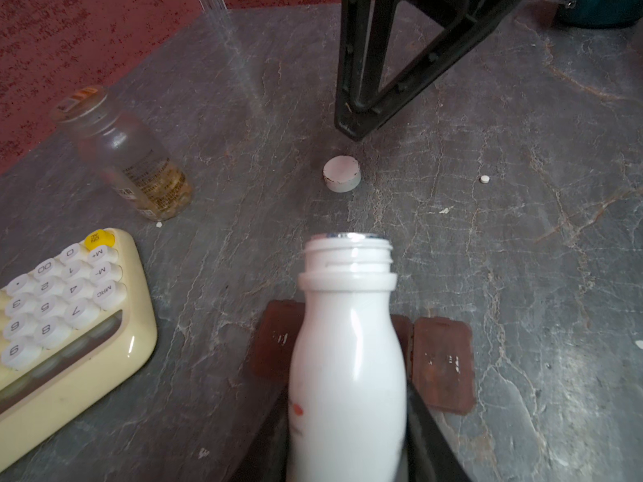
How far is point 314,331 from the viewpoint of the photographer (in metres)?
0.074

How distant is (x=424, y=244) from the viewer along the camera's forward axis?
192mm

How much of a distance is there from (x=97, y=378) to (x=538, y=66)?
441mm

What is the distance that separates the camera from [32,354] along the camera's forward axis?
19.0 centimetres

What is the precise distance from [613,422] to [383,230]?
15.4cm

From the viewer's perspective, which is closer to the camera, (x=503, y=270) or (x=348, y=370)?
(x=348, y=370)

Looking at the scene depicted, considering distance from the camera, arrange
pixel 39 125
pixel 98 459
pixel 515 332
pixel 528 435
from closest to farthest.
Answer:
pixel 528 435, pixel 515 332, pixel 98 459, pixel 39 125

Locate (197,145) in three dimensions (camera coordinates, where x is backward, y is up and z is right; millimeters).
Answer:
(-323, 100, -136)

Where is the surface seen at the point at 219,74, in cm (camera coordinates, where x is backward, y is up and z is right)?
(-40.9, 22.2, -14.3)

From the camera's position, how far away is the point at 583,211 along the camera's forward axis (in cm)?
17.6

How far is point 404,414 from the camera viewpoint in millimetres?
73

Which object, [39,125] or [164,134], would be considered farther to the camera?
[39,125]

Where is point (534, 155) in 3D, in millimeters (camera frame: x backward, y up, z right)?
(-210, 65, 174)

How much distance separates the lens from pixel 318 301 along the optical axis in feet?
0.246

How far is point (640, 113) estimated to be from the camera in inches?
8.17

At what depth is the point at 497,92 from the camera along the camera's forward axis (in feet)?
0.854

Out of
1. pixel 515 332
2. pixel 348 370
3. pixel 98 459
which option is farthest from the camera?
pixel 98 459

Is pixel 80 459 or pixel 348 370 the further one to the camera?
pixel 80 459

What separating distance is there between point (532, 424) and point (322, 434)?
0.125 m

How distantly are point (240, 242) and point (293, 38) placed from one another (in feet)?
1.140

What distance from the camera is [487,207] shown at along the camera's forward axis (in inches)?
7.69

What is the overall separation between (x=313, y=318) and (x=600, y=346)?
0.165m

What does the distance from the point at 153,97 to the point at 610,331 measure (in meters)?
0.532
